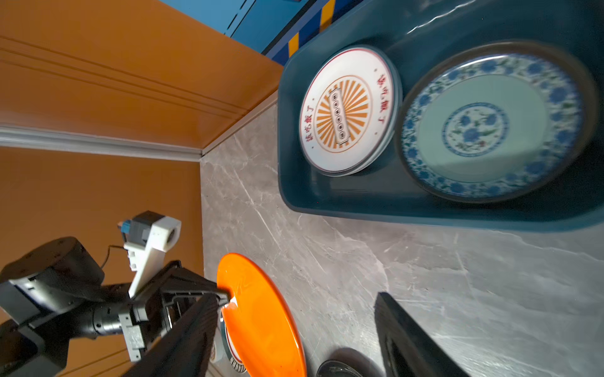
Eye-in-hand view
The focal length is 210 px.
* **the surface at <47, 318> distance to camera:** 9.1 inches
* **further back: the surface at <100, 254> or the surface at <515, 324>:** the surface at <100, 254>
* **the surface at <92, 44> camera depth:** 14.3 inches
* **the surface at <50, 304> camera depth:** 8.8 inches
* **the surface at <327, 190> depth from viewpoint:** 14.8 inches
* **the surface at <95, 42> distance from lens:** 14.1 inches
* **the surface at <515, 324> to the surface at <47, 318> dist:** 19.3 inches
